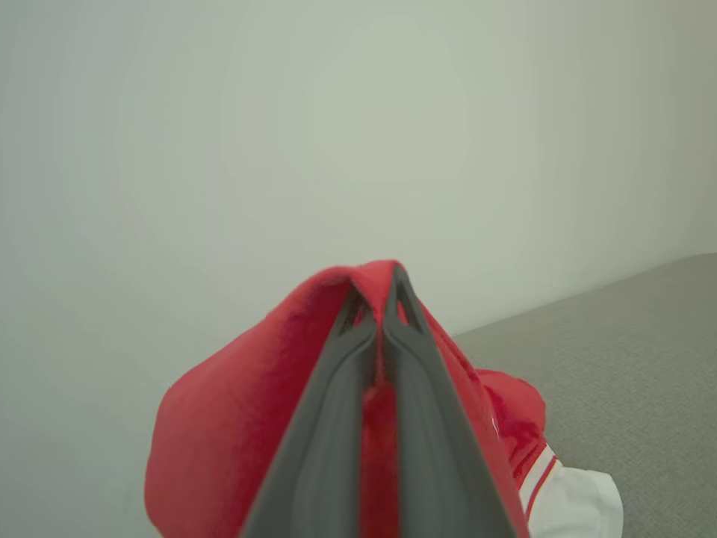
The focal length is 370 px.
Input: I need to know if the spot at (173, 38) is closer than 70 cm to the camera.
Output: yes
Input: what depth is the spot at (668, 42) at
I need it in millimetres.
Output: 704
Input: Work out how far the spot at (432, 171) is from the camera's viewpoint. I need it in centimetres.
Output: 61.7
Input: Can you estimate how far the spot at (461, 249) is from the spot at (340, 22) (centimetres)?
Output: 41.1
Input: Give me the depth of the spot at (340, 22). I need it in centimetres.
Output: 50.9
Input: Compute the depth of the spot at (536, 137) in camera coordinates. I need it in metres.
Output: 0.664
